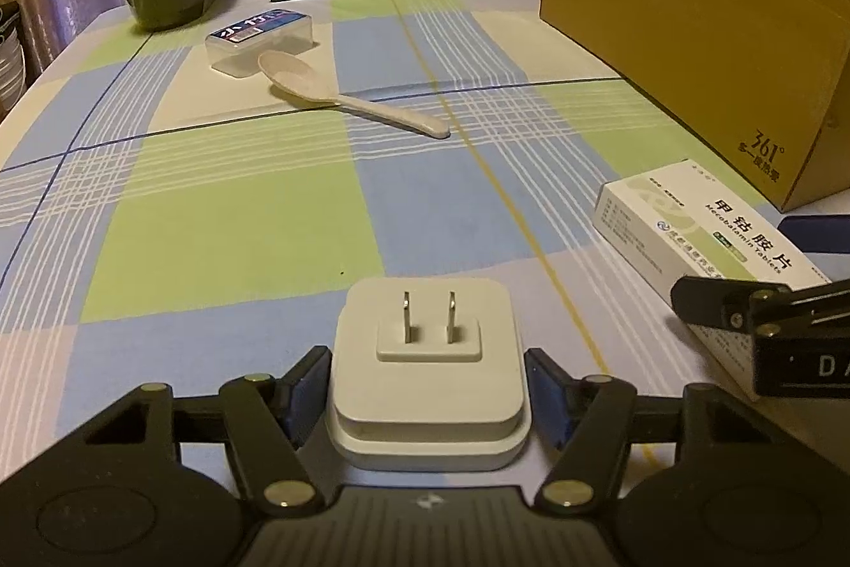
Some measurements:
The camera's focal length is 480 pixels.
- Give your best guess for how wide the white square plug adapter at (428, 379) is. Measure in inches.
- Roughly 2.2 in.
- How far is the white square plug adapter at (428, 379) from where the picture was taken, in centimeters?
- Roughly 13.1 cm from the viewpoint.
